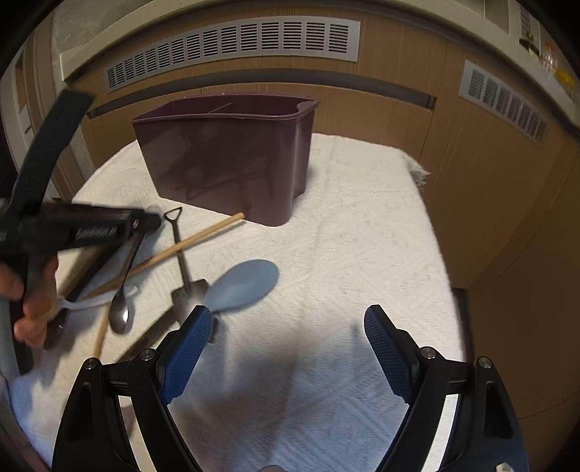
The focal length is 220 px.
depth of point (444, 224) I'd estimate 438 mm.
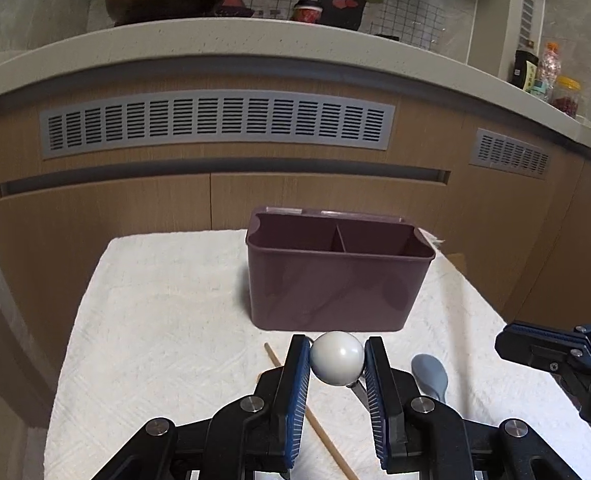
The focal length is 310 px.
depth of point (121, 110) I'd estimate 390 mm.
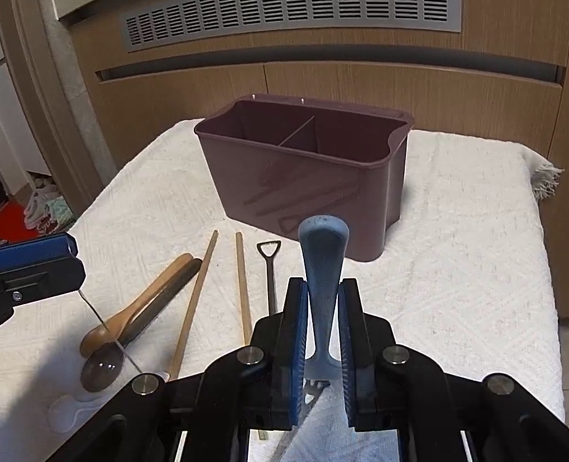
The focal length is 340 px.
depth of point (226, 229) I'd estimate 347 mm.
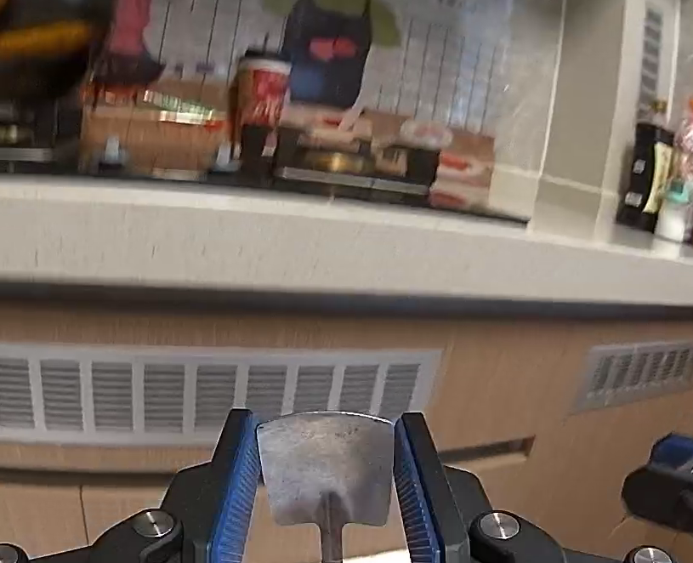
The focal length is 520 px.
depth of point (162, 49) I'd estimate 767 mm.
